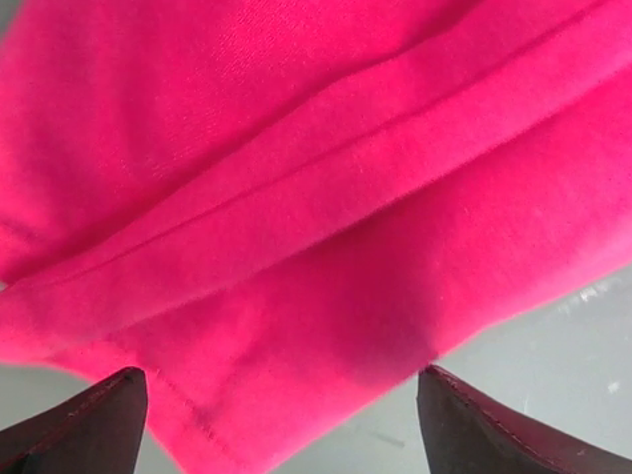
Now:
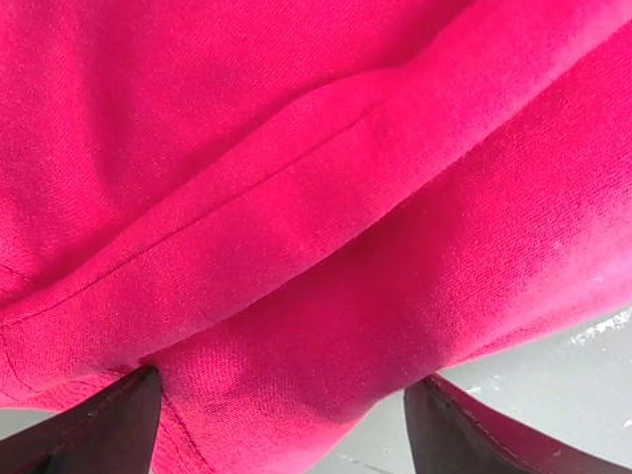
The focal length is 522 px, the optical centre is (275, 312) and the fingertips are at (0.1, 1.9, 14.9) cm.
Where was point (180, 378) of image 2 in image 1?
[191, 350]
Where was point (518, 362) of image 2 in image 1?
[508, 331]
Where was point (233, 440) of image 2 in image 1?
[243, 409]
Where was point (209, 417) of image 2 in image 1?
[221, 386]
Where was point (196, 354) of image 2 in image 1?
[209, 326]
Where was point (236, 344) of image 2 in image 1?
[249, 311]
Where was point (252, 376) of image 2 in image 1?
[263, 342]
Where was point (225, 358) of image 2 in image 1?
[238, 326]
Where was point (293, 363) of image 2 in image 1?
[304, 331]
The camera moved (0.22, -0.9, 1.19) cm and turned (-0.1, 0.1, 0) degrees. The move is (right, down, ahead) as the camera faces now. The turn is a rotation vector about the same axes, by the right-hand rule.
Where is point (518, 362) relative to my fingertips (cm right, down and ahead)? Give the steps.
In image 1: (508, 331)
Lens distortion: small
Without the rotation = (508, 331) rotated by (0.1, -0.1, 0) degrees = (507, 330)
Parallax in y = 330 - 362 = -32 px
Pixels from centre = 330 - 312 = 18 px
Depth = (focal length * move down - pixels from centre * move ahead) / parallax = (522 * (-0.9) - 18 * 1.19) / (-32) = (-469.8 - 21.42) / (-32) = -491.22 / (-32) = 15.4 cm
Right of the camera = (x - centre x) * depth / focal length = (518 - 275) * 15.4 / 522 = 7.2 cm
Down from the camera = (y - centre y) * depth / focal length = (362 - 312) * 15.4 / 522 = 1.5 cm
From the fingertips = (right, down, depth) - fingertips = (7.2, 1.5, 15.4) - (0.1, 1.9, 14.9) = (7.1, -0.4, 0.5) cm
Between the fingers? no
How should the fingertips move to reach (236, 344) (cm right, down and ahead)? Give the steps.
In image 1: (249, 311)
Lens distortion: small
Without the rotation = (249, 311) rotated by (0.1, -0.1, 0) degrees = (248, 310)
Parallax in y = 310 - 344 = -34 px
Pixels from centre = 310 - 312 = -2 px
Depth = (focal length * move down - pixels from centre * move ahead) / parallax = (522 * (-0.9) - (-2) * 1.19) / (-34) = (-469.8 - (-2.38)) / (-34) = -467.42 / (-34) = 13.7 cm
Right of the camera = (x - centre x) * depth / focal length = (236 - 275) * 13.7 / 522 = -1.0 cm
Down from the camera = (y - centre y) * depth / focal length = (344 - 312) * 13.7 / 522 = 0.8 cm
From the fingertips = (right, down, depth) - fingertips = (-1.0, 0.8, 13.7) - (0.1, 1.9, 14.9) = (-1.1, -1.1, -1.2) cm
Between the fingers? maybe
